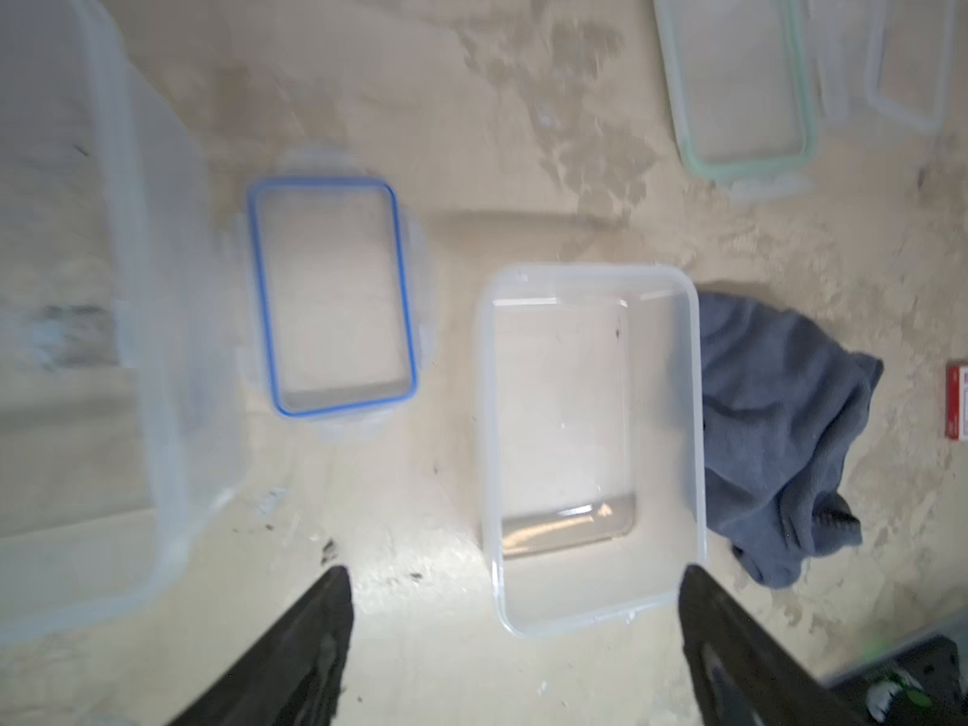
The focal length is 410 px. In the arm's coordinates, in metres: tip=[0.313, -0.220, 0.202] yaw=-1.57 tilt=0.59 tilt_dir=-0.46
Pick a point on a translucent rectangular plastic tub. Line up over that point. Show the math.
Translucent rectangular plastic tub: at (591, 366)
Going straight down, the gripper lands at: (441, 453)
Gap right in the image: about 0.104 m
Gap up in the image: about 0.052 m
Image right, in the arm's axes = (cos(yaw), sin(yaw)) = (cos(-1.57), sin(-1.57)) = (0.001, -1.000)
Image up, in the arm's axes = (-sin(yaw), cos(yaw)) = (1.000, 0.001)
Move = gap right * image right + gap up * image up = 0.104 * (0.001, -1.000) + 0.052 * (1.000, 0.001) = (0.052, -0.104) m
Goal = tip + move = (0.313, -0.220) + (0.052, -0.104) = (0.365, -0.324) m
Length of the move = sqrt(0.052^2 + (-0.104)^2) = 0.116 m
Lined up already (within 0.02 m)? 0.116 >= 0.02, so no
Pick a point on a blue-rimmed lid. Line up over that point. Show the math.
Blue-rimmed lid: at (325, 222)
Going straight down, the gripper lands at: (441, 453)
Gap right in the image: about -0.068 m
Gap up in the image: about 0.128 m
Image right, in the arm's axes = (cos(yaw), sin(yaw)) = (cos(-1.57), sin(-1.57)) = (0.001, -1.000)
Image up, in the arm's axes = (-sin(yaw), cos(yaw)) = (1.000, 0.001)
Move = gap right * image right + gap up * image up = -0.068 * (0.001, -1.000) + 0.128 * (1.000, 0.001) = (0.128, 0.068) m
Goal = tip + move = (0.313, -0.220) + (0.128, 0.068) = (0.441, -0.152) m
Length of the move = sqrt(0.128^2 + 0.068^2) = 0.145 m
Lined up already (within 0.02 m)? 0.145 >= 0.02, so no
